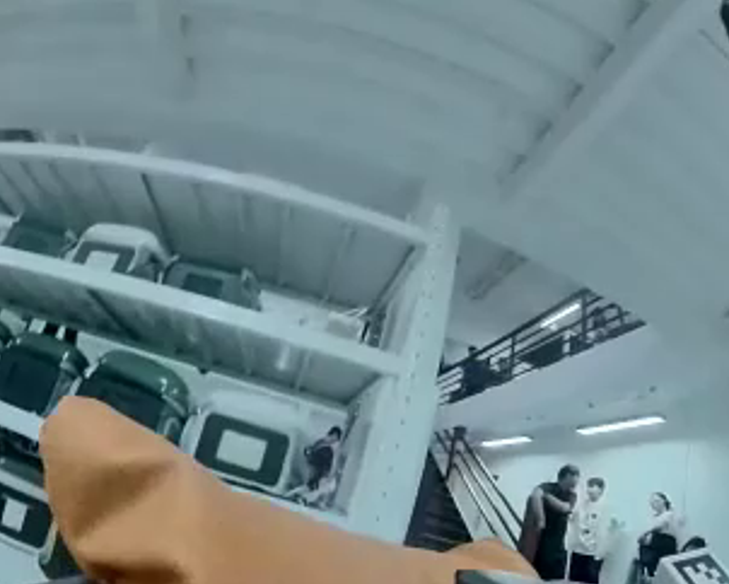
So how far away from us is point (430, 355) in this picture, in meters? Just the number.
1.45
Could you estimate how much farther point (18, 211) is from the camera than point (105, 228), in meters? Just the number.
0.27
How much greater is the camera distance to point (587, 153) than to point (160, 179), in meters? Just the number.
0.70
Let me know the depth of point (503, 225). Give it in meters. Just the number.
2.10
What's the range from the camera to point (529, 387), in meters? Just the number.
4.55
